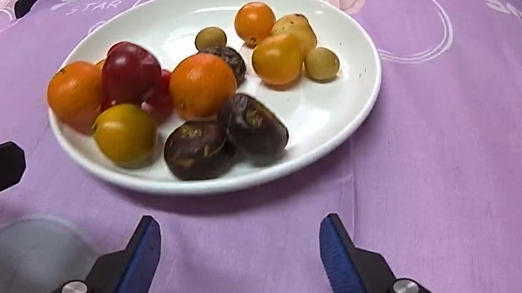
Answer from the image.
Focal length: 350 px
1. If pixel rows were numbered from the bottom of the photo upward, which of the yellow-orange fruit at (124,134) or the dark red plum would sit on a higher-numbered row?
the dark red plum
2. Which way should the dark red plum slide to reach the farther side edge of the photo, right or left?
right
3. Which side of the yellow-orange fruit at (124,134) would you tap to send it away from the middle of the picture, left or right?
right
